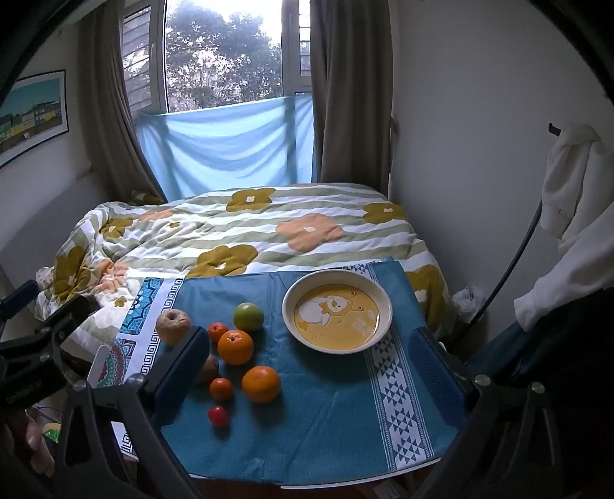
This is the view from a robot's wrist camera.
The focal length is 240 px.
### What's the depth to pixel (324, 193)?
127.3cm

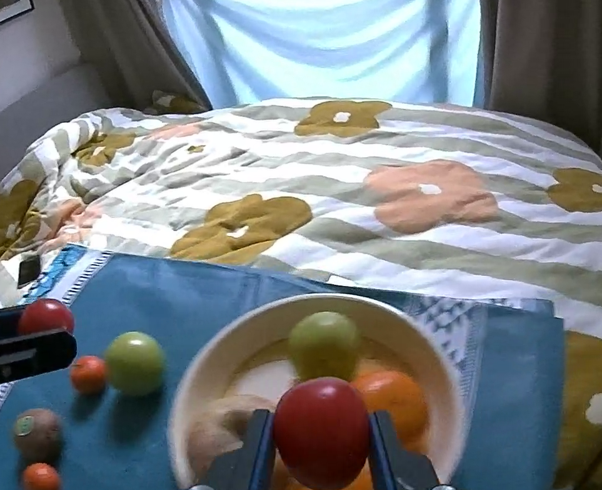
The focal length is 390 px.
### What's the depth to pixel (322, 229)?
72.9cm

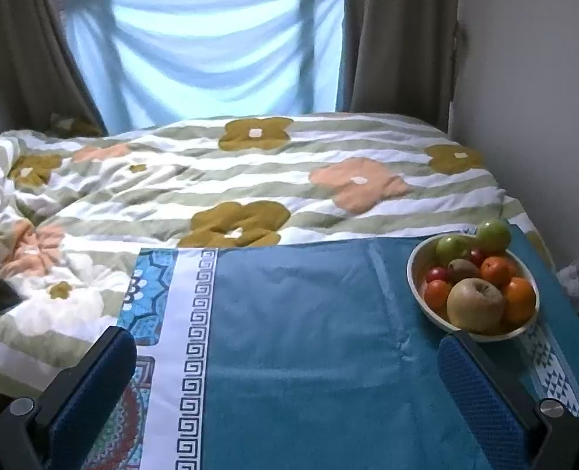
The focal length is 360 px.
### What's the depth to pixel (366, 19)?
127.1cm

